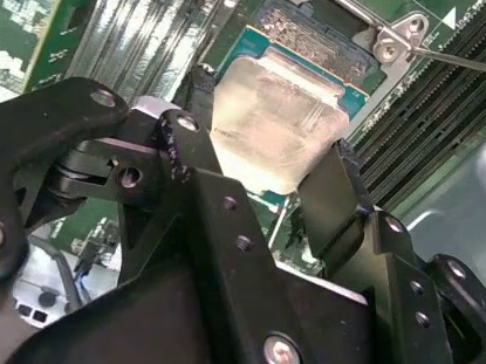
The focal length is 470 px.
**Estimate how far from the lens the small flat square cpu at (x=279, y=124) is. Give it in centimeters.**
14.4 centimeters

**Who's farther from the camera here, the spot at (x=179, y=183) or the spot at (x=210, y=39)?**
The spot at (x=210, y=39)

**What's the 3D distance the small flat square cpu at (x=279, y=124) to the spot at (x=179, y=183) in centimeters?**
5.9 centimeters

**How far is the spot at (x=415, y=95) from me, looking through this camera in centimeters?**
18.6 centimeters

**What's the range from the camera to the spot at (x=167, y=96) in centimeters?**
18.9 centimeters

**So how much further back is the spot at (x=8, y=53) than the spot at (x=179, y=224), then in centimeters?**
8.9 centimeters

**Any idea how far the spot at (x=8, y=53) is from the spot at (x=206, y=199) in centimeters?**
13.9 centimeters

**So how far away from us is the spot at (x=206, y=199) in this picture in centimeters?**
8.4 centimeters

